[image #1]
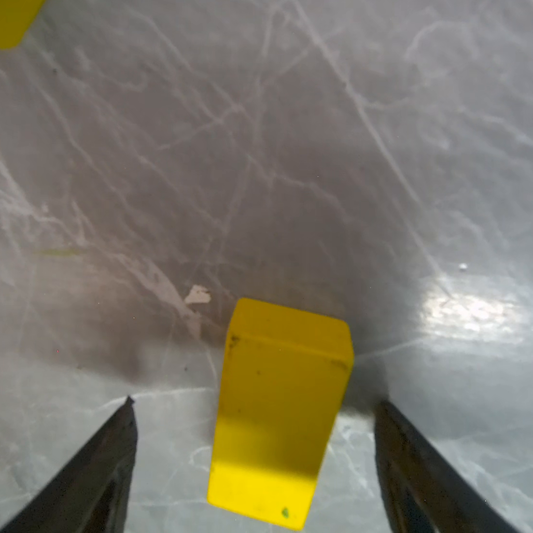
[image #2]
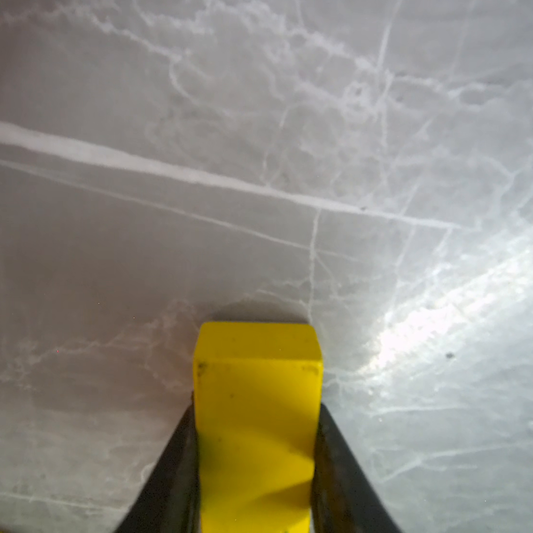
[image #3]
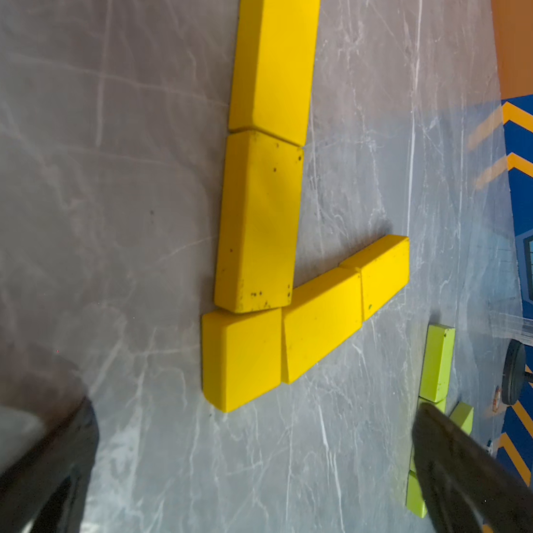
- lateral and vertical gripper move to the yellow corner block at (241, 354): left: 6 millimetres; up: 1 millimetre
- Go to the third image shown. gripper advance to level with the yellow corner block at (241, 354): 24 millimetres
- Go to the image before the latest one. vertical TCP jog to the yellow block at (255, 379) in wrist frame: up: 24 millimetres
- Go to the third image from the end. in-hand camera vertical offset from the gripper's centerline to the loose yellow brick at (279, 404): up: 16 millimetres
